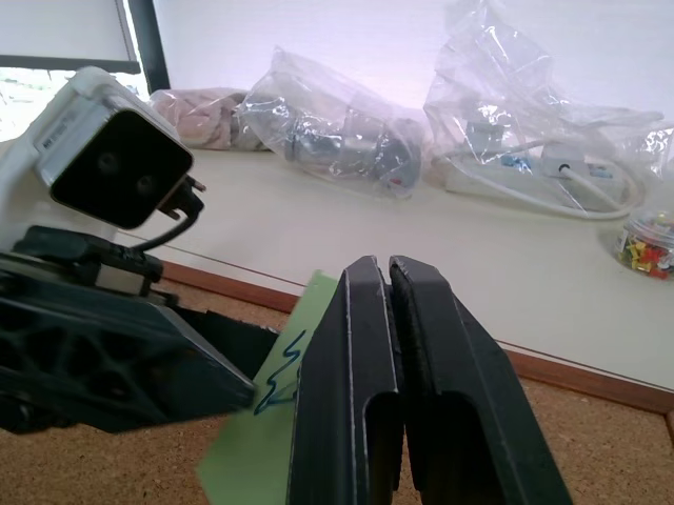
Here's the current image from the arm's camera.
Query: How far apart are the surface at [518, 352] and the surface at [303, 152] in real space, point to point?
Result: 33 cm
Query: Quick one: depth of the surface at [448, 298]?
Result: 7 cm
Query: Could you check if the surface at [428, 308] is closer to the camera than 3 cm?
Result: No
Query: If you measured from the camera, would the surface at [518, 352] or the surface at [490, 216] be closer?
Result: The surface at [518, 352]
Query: How far from the camera would you say the surface at [542, 117] is?
Result: 43 cm
Query: What's the distance from my viewpoint to the surface at [578, 205]?
Result: 43 cm
Query: Camera-to-surface at [303, 152] range?
Result: 50 cm
